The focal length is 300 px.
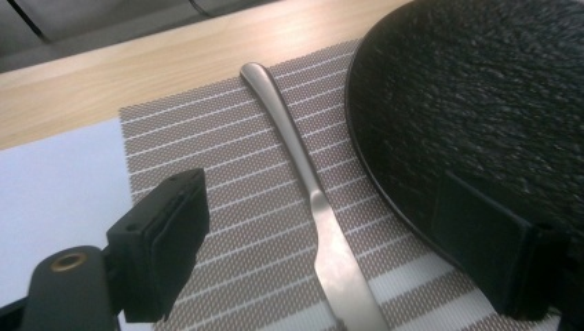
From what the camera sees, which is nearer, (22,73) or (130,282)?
(130,282)

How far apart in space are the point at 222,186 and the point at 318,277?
71mm

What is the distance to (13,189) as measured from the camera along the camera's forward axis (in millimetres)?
168

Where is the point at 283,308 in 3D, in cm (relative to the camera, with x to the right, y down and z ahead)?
(-0.4, 6.6, 13.7)

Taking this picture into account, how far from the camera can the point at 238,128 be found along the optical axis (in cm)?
18.5

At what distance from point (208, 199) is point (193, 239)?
0.08 m

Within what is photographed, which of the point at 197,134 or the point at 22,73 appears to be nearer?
the point at 197,134

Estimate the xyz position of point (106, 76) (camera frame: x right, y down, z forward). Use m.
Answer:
(-0.145, -0.070, 0.232)

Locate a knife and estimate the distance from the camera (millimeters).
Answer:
[324,228], 154 millimeters

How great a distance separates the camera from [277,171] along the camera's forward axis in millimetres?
171

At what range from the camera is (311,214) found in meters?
0.16

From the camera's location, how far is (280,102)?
7.47 inches

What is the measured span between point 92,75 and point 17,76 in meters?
0.06

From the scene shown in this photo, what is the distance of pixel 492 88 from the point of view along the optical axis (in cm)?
18.2

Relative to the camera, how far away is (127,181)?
17.0 cm

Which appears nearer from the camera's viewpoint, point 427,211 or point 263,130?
point 427,211

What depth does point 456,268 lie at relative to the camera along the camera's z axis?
14.3 cm

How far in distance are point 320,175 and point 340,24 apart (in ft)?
0.47
